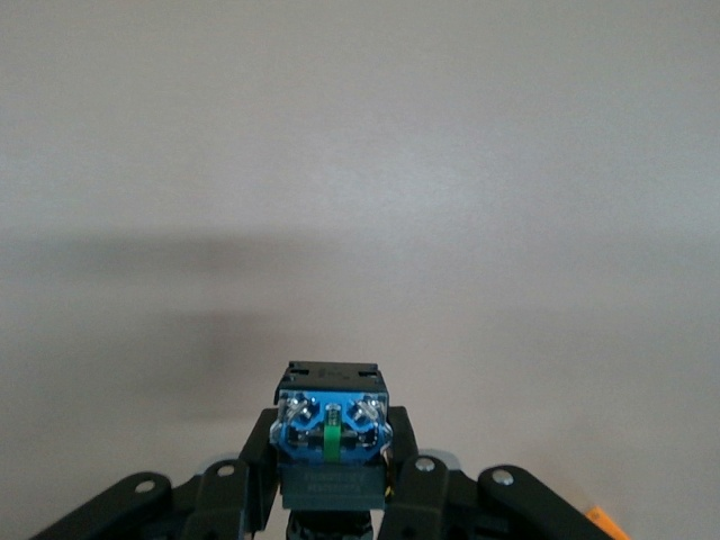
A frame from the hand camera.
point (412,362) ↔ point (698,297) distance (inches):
10
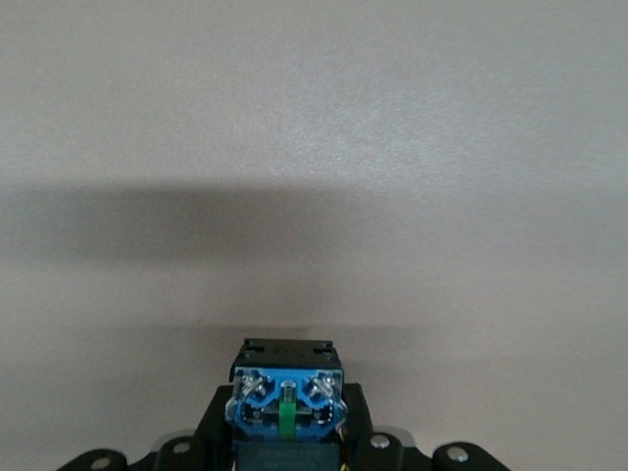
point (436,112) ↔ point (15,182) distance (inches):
6
